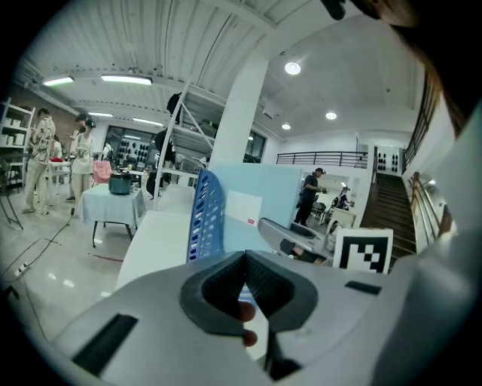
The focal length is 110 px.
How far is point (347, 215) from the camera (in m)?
1.618
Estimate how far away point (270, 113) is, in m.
5.084
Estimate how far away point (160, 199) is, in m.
1.283
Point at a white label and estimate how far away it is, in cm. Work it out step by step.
Position in the image: (242, 208)
Endpoints: (239, 220), (246, 194)
Apparent size = sqrt((246 - 239)**2 + (220 - 194)**2) = 27 px
Actual size ~ 5.5 cm
Distance from the camera = focal length * actual size / apparent size = 110 * 5.5 / 27 = 22.4 cm
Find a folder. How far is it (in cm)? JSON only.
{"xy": [205, 217], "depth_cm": 27.1}
